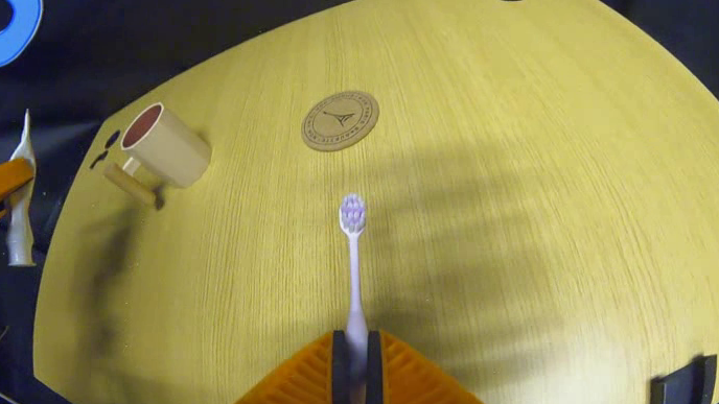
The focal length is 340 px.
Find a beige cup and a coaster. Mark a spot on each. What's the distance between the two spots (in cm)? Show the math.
Beige cup: pixel (165, 144), depth ≈ 36.7 cm
Coaster: pixel (340, 119), depth ≈ 38.1 cm
Offset across the image ≈ 21.6 cm
Depth offset = 38.1 − 36.7 = 1.4 cm
Total distance = √(offset across the image² + depth offset²) = √(21.6² + 1.4²) = 21.6 cm
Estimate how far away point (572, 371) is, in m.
0.16
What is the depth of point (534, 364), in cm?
17.7
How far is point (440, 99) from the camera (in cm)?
33.8
